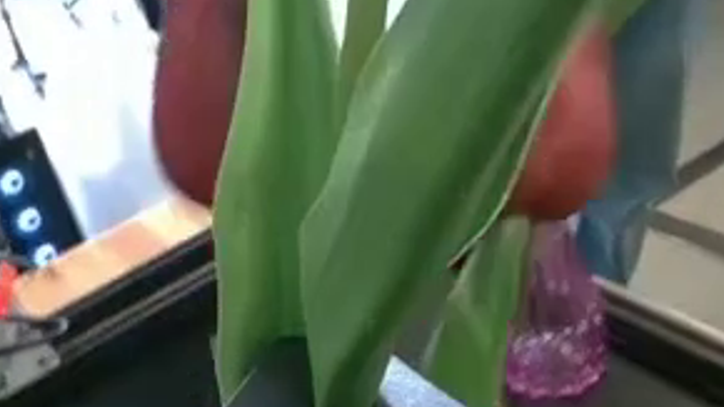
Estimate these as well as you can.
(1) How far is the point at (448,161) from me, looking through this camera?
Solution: 3 inches or so.
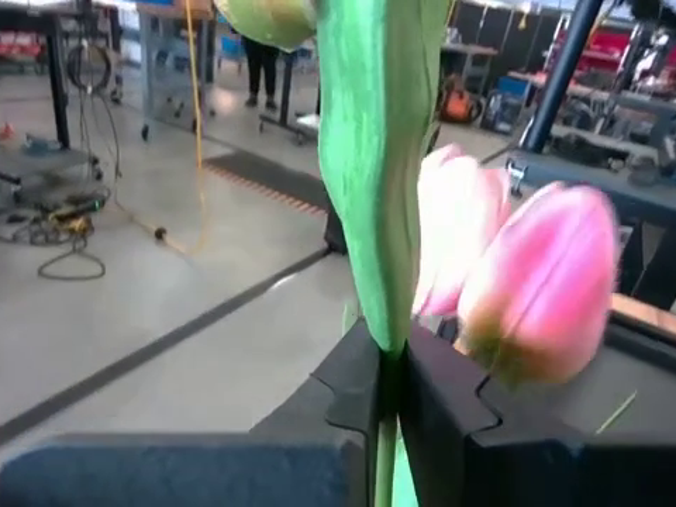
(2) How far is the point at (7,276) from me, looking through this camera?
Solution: 77 inches or so.
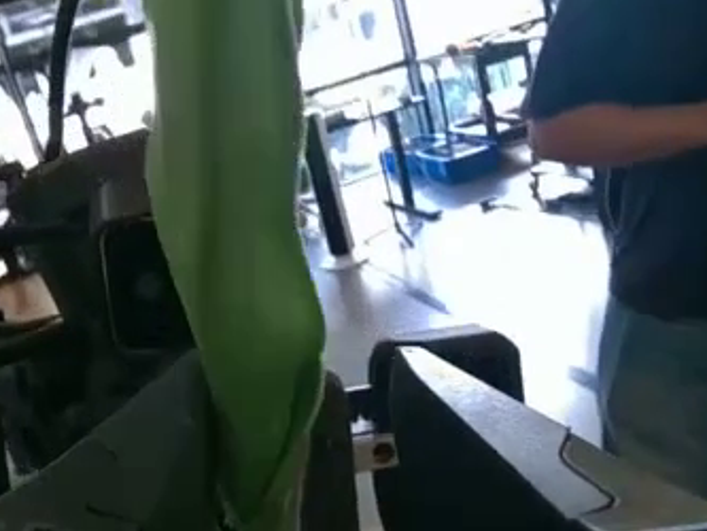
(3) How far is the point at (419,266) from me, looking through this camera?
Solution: 148 inches or so.
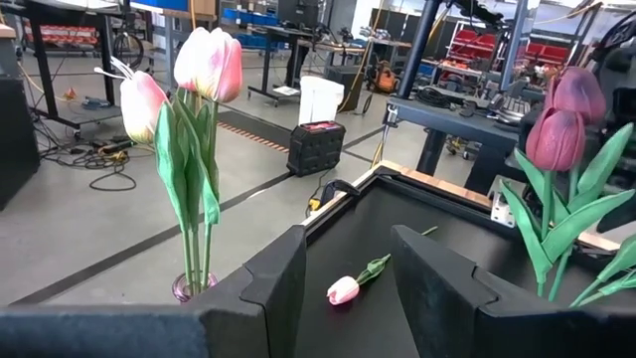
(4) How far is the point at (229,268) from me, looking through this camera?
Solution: 64 inches or so.
